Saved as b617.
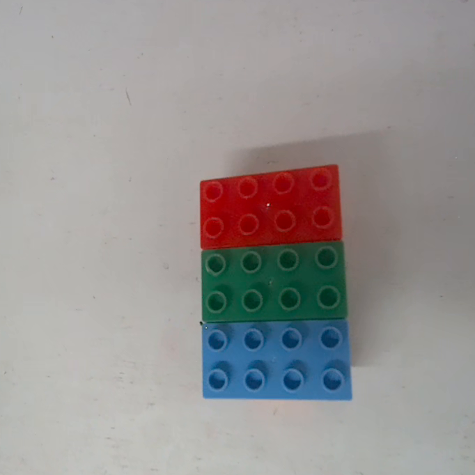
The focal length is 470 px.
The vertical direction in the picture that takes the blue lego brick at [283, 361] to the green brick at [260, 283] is up.
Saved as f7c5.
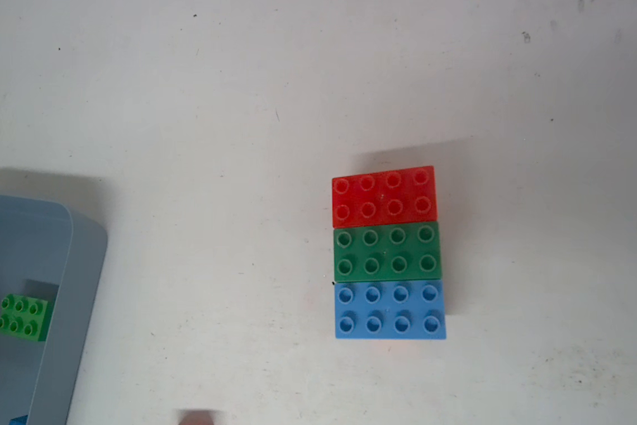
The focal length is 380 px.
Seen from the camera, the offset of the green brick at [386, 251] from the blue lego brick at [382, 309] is 0.3 cm to the right, 3.2 cm up and 0.5 cm forward.
